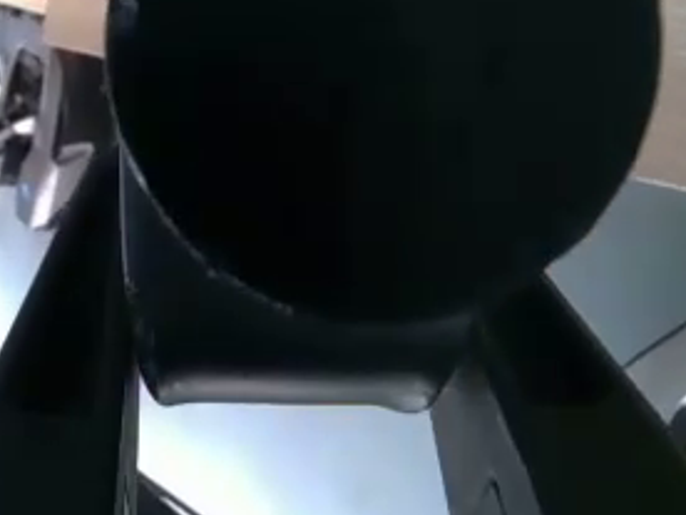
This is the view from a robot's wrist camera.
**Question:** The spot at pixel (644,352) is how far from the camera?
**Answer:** roughly 3.9 ft

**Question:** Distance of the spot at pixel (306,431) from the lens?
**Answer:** roughly 5.6 ft

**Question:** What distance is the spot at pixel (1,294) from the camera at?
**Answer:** roughly 9.2 ft

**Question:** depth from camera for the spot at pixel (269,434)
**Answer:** roughly 5.8 ft

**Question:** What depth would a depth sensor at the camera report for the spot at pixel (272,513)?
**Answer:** roughly 5.7 ft

